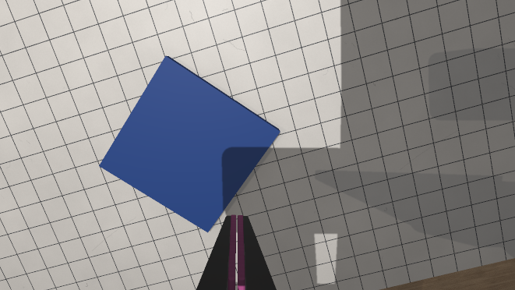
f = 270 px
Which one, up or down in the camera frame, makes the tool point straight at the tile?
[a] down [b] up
b

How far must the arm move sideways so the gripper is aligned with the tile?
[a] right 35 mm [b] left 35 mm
b

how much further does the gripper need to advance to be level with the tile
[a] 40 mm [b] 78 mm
b

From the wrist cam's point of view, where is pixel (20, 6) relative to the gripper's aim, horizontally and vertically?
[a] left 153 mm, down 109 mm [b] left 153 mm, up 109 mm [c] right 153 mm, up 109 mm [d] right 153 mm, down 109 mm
b

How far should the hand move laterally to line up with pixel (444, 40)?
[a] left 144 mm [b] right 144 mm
b

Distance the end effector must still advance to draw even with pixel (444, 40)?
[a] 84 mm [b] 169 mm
a

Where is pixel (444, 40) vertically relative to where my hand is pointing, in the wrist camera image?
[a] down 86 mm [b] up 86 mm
b

